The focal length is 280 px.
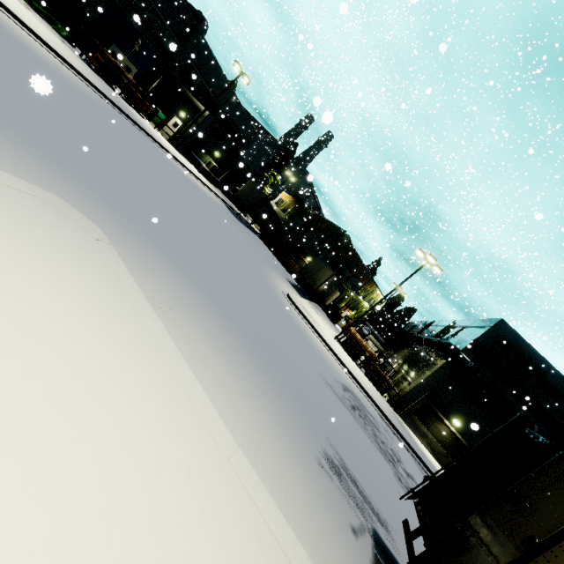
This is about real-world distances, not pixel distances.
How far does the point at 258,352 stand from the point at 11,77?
1065 cm

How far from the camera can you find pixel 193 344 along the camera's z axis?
19.0 ft

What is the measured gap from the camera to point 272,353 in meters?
9.34

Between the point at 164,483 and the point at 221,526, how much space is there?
84 centimetres

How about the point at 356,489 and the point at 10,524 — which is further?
the point at 356,489

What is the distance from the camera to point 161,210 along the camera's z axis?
10.8m

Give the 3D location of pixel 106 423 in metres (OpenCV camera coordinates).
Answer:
(-1.78, 1.43, 2.85)

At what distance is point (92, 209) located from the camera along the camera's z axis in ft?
21.0

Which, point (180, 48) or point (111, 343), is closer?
point (111, 343)

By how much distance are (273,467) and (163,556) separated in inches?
115

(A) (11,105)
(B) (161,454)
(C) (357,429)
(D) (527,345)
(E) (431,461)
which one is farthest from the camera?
(D) (527,345)

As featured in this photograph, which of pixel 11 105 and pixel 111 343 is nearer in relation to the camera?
pixel 111 343

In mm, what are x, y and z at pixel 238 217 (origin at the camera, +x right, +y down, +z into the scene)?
(-5462, -8111, 35312)

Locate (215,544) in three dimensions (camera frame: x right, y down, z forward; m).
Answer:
(-0.68, 2.68, 2.88)

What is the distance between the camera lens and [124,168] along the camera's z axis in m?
10.7

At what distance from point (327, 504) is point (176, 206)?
12351 millimetres

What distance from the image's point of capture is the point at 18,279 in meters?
3.21

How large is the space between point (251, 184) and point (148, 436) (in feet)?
104

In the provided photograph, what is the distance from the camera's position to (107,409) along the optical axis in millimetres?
2963

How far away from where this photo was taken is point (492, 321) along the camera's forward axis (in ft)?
74.6

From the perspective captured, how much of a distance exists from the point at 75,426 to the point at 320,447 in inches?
242

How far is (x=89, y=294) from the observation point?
395 cm

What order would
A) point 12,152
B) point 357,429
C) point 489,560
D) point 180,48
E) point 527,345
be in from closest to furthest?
point 489,560 → point 12,152 → point 357,429 → point 527,345 → point 180,48
